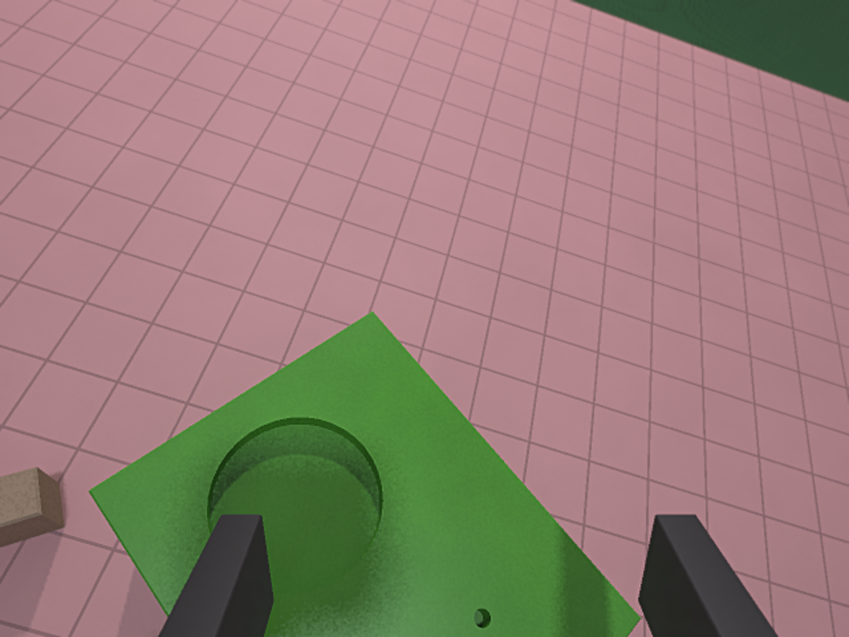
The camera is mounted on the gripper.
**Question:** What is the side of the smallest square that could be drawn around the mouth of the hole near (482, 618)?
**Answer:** 4 mm

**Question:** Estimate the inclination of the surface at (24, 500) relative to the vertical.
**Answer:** 90°

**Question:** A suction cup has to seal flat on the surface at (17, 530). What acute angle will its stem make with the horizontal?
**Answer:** 0°

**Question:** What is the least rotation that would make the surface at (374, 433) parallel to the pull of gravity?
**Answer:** 90°

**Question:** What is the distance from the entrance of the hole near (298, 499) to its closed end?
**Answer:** 6 mm

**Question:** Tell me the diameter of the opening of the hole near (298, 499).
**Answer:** 42 mm

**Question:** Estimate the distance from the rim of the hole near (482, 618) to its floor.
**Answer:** 6 mm

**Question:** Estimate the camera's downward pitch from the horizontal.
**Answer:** 58°

